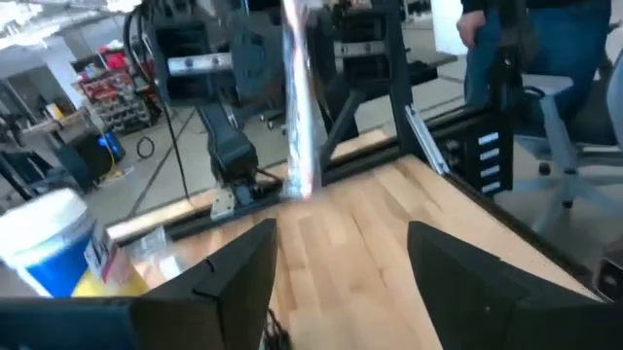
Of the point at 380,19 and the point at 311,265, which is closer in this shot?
the point at 380,19

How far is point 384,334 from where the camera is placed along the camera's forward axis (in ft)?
1.16

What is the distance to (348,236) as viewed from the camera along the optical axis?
518 mm

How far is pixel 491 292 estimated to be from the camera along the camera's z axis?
0.06 metres

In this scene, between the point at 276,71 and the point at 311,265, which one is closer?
the point at 276,71

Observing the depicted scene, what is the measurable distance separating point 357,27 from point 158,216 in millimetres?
649

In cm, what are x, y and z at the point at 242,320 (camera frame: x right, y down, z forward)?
(-1.7, 3.3, 7.3)

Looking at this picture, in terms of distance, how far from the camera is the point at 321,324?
15.26 inches

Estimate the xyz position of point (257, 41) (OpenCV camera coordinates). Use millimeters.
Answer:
(-40, -98, 223)

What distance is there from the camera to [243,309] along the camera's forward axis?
7.3 cm

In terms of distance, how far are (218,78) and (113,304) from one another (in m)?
0.23

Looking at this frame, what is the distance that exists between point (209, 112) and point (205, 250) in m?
0.26

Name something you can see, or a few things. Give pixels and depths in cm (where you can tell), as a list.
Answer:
- white-and-yellow wipes canister [49, 254]: 38.2 cm
- table [380, 233]: 50.5 cm
- wrapped toothbrush [296, 107]

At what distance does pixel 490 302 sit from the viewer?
0.06 m

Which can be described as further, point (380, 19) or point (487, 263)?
point (380, 19)

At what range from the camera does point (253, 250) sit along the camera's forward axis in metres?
0.08

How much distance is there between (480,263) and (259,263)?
0.06 meters

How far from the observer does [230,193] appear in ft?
2.17
